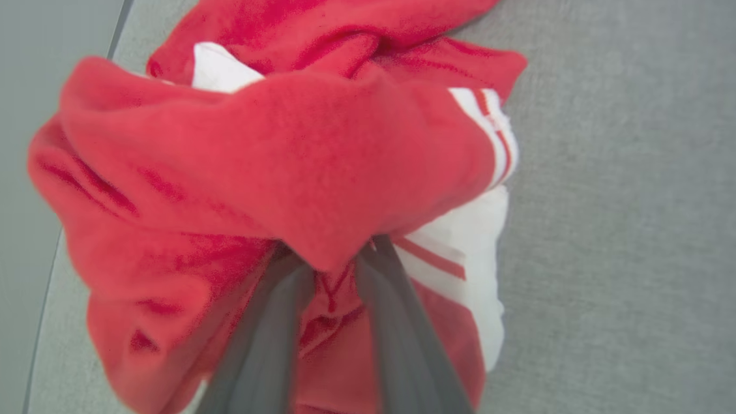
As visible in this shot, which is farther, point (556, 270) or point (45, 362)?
point (45, 362)

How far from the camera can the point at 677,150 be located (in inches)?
5.23

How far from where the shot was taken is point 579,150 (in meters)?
0.137

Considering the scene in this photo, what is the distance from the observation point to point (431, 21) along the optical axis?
13.3 centimetres

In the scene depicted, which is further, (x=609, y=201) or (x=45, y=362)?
(x=45, y=362)

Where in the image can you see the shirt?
(296, 159)

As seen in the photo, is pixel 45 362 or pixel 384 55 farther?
pixel 45 362

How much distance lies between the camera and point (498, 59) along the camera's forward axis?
0.141 meters

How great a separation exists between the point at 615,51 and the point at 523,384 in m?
0.147

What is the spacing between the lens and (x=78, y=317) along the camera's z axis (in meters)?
0.171

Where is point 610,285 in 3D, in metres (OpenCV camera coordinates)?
(0.096, 0.031, 0.131)

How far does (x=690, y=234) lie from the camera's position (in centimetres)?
13.0

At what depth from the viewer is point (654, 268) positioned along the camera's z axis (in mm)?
130

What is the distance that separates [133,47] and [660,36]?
0.288 metres

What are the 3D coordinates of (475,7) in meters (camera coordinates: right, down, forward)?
(0.047, -0.088, 0.137)

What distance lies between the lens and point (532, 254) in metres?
0.135

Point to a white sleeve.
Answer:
(472, 244)

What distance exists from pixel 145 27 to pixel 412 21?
17.6cm
